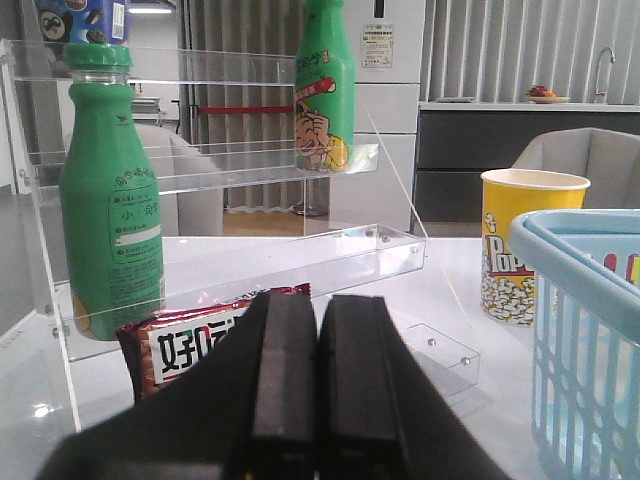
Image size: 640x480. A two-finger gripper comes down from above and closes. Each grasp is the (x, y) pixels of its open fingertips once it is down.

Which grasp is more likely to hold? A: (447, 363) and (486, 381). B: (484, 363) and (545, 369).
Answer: A

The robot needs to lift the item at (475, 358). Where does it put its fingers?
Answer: [[437, 371], [500, 376]]

